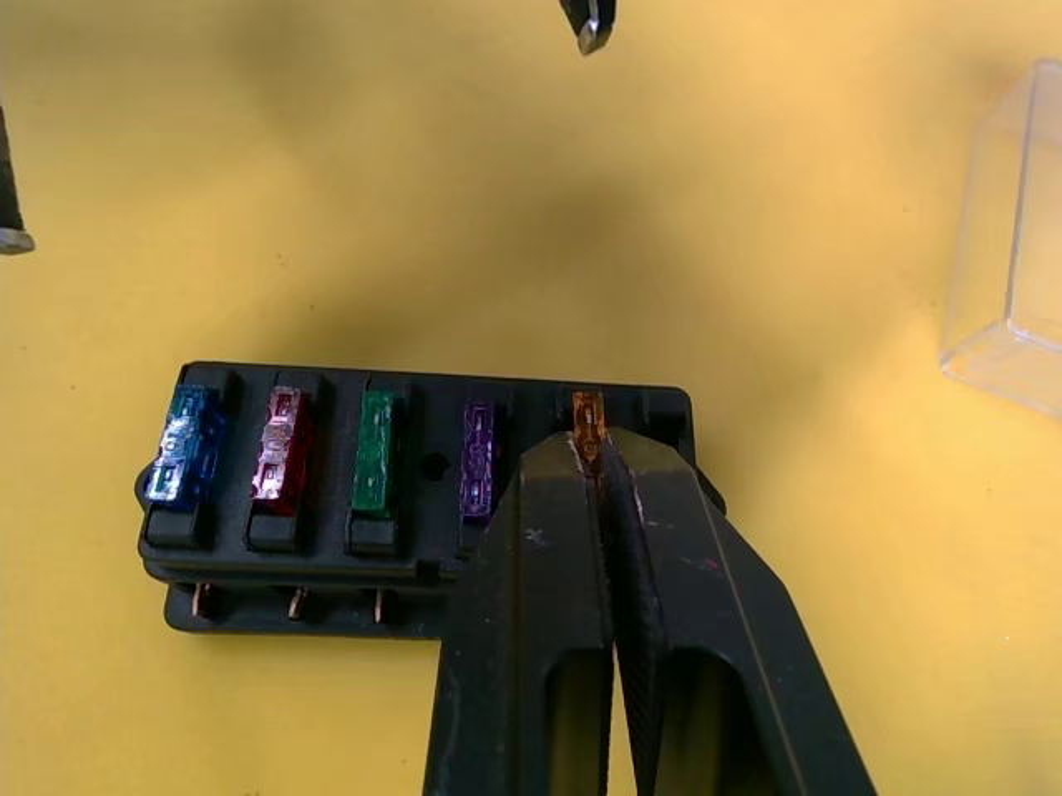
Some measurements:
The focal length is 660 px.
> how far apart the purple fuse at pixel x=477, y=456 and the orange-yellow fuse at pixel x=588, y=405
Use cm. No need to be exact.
Approximately 2 cm.
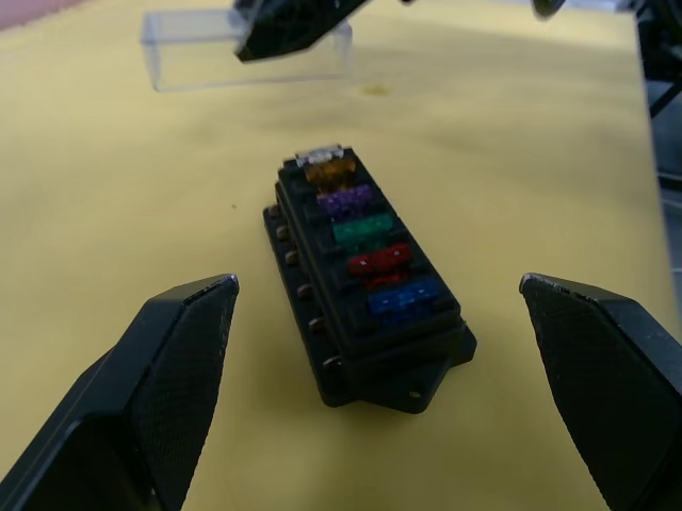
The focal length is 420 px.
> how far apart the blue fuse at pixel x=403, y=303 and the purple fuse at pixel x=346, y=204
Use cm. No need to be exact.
Approximately 5 cm.
